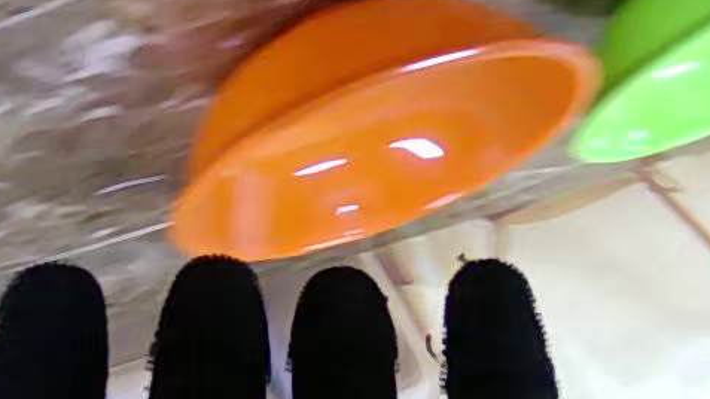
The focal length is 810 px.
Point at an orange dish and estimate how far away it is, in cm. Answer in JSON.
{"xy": [341, 167], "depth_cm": 30.6}
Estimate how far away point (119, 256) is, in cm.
40.7
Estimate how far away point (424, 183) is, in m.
0.323
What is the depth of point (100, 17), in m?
0.223
